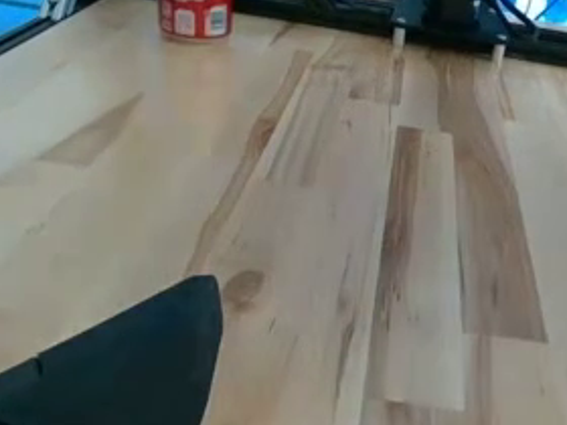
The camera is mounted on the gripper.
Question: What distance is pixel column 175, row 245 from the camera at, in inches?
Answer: It's about 14.4 inches away.

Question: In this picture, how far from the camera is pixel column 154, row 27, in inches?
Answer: Its depth is about 25.9 inches.

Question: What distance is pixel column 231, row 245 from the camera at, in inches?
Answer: It's 14.4 inches away.

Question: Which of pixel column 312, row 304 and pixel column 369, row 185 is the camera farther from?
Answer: Pixel column 369, row 185 is farther.

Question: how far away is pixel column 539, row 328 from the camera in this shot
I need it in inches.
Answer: Around 12.6 inches.

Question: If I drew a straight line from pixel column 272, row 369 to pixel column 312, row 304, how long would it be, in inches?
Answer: 1.9 inches

